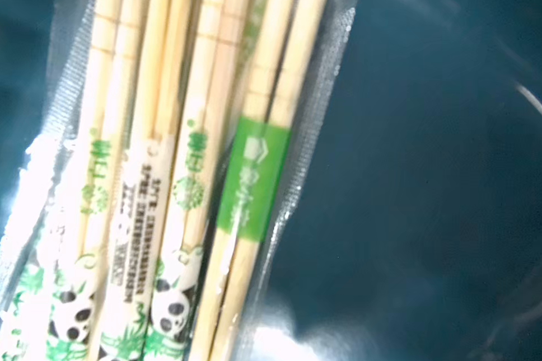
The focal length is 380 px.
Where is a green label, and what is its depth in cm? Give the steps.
Location: (258, 153)
Edges: (238, 235), (266, 123)
Apparent span = √((266 - 238)² + (235 - 123)²) = 115 px
Physical span ≈ 2.6 cm
Depth = focal length · physical span / apparent span = 380 · 2.6 / 115 = 8.6 cm
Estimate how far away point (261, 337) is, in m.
0.111
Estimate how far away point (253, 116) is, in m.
0.084
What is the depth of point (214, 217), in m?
0.096
